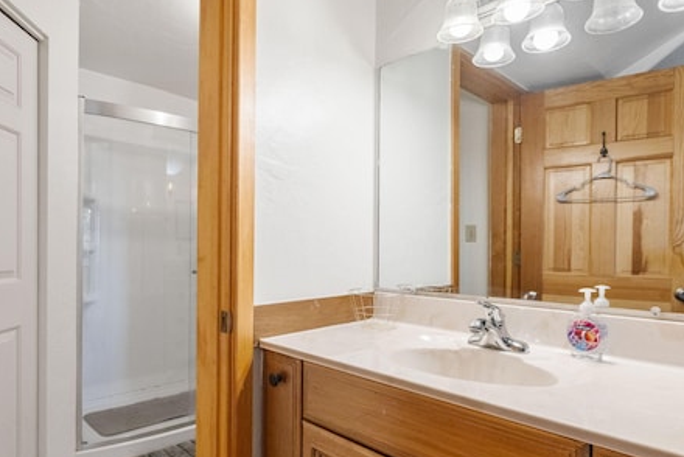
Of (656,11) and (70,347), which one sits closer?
(656,11)

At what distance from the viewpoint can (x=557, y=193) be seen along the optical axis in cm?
131

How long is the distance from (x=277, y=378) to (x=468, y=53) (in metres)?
1.21

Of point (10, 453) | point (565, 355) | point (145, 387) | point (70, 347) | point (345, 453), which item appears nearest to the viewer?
point (345, 453)

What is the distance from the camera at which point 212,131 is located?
3.67 ft

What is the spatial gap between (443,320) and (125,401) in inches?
86.3

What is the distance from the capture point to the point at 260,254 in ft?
3.79

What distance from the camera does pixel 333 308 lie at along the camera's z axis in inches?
54.2

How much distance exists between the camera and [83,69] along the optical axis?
2.60 m

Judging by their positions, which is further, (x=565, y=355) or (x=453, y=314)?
(x=453, y=314)

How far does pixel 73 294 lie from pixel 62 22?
1.21m

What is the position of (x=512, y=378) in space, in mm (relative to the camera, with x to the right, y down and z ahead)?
(422, 387, 1090)

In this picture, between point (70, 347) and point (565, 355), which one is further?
point (70, 347)

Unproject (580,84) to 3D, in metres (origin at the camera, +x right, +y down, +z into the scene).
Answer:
(0.65, -0.39, 1.29)

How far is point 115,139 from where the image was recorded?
2.41m

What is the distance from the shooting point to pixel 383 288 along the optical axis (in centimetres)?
156

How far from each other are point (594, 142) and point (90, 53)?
104 inches

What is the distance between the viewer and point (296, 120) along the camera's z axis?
1295mm

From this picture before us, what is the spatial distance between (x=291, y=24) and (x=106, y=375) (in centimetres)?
231

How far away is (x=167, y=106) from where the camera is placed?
3.08m

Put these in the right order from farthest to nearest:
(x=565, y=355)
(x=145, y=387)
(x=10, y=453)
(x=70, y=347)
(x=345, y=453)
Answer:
(x=145, y=387) → (x=70, y=347) → (x=10, y=453) → (x=565, y=355) → (x=345, y=453)

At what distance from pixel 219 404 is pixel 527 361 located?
792mm

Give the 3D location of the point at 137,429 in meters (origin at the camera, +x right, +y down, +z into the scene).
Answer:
(-1.17, 1.15, 2.13)
